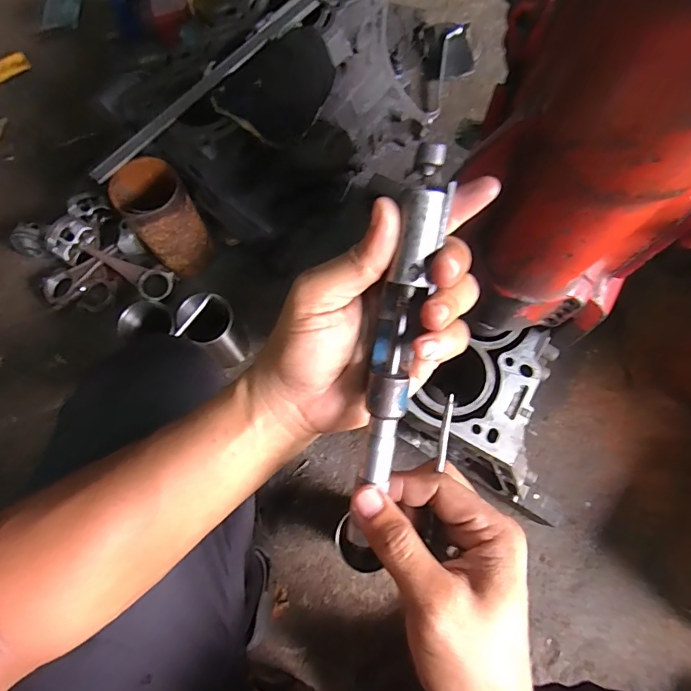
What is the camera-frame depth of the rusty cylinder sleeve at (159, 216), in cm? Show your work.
Edges: (125, 164), (203, 267)
Physical span across the view ~ 20.7 cm
Span in the image = sqrt((203 - 125)**2 + (267 - 164)**2) = 129 px
Focal length ~ 450 px
Distance = focal length * physical span / span in the image = 450 * 20.7 / 129 = 72.2 cm
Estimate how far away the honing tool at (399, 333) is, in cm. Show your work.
Edges: (439, 142), (371, 485)
Physical span across the view ~ 17.6 cm
Span in the image = sqrt((439 - 371)**2 + (485 - 142)**2) = 350 px
Distance = focal length * physical span / span in the image = 450 * 17.6 / 350 = 22.6 cm
